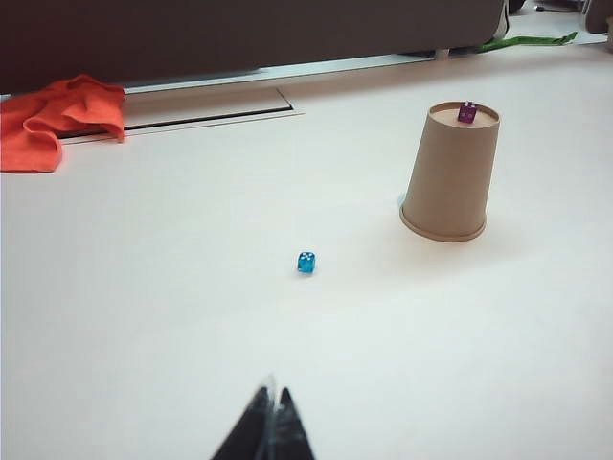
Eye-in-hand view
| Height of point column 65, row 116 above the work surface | 2.2 centimeters. |
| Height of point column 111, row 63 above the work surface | 5.0 centimeters. |
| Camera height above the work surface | 21.9 centimeters. |
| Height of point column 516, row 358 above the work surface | 0.0 centimeters. |
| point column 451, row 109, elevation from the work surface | 9.2 centimeters. |
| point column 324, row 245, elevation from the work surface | 0.0 centimeters. |
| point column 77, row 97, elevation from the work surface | 2.7 centimeters. |
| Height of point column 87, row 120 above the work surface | 2.1 centimeters. |
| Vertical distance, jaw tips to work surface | 13.2 centimeters. |
